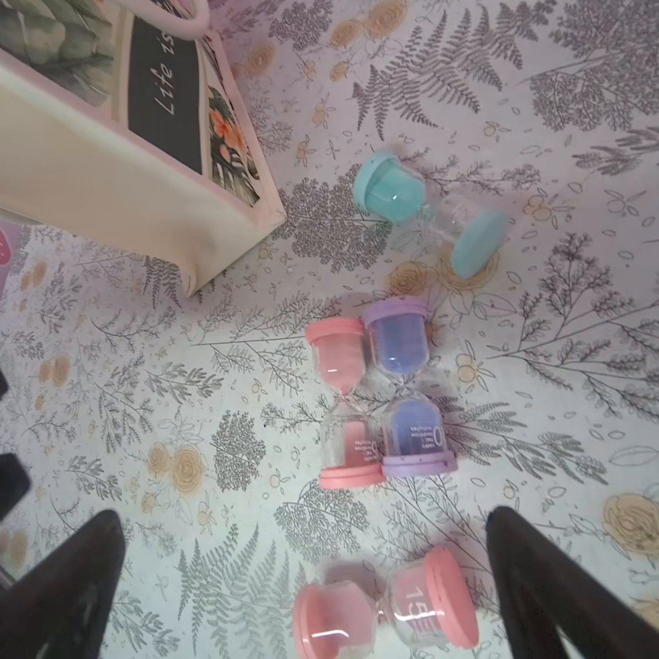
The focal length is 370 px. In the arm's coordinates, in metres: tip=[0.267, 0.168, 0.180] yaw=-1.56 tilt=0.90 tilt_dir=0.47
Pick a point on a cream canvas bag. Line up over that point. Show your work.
Cream canvas bag: pixel (72, 119)
Going straight down, the gripper lands at: (435, 485)
Offset right in the image: about -0.156 m
Offset up in the image: about 0.195 m
Image right, in the arm's axes = (cos(yaw), sin(yaw)) = (cos(-1.56), sin(-1.56)) = (0.011, -1.000)
Image up, in the arm's axes = (-sin(yaw), cos(yaw)) = (1.000, 0.011)
Move = offset right * image right + offset up * image up = -0.156 * (0.011, -1.000) + 0.195 * (1.000, 0.011) = (0.193, 0.158) m
Target = tip + move = (0.267, 0.168) + (0.193, 0.158) = (0.460, 0.326) m
Length of the move = sqrt(0.193^2 + 0.158^2) = 0.249 m
Already lined up (within 0.02 m)? 0.249 >= 0.02, so no
